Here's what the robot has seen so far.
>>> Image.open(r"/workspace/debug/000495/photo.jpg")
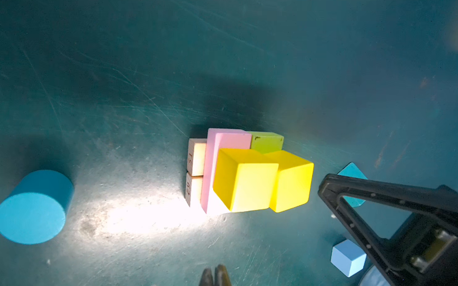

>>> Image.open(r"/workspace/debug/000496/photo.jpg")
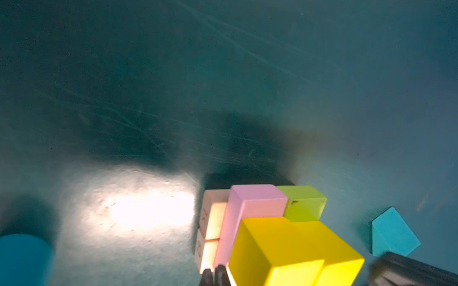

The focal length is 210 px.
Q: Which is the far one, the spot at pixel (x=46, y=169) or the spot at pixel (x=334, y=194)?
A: spot at pixel (x=334, y=194)
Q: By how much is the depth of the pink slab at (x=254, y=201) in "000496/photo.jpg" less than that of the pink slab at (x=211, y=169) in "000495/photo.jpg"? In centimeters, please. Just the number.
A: 4.2
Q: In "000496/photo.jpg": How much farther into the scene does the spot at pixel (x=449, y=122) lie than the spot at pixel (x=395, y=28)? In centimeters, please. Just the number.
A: 6.6
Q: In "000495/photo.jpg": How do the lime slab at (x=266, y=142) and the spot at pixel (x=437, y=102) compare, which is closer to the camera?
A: lime slab at (x=266, y=142)
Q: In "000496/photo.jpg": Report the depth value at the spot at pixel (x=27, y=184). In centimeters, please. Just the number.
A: 8.6
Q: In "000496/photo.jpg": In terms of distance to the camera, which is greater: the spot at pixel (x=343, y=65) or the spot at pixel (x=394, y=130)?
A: spot at pixel (x=394, y=130)
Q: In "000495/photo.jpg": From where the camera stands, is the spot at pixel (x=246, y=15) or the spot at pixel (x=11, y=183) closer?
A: spot at pixel (x=11, y=183)
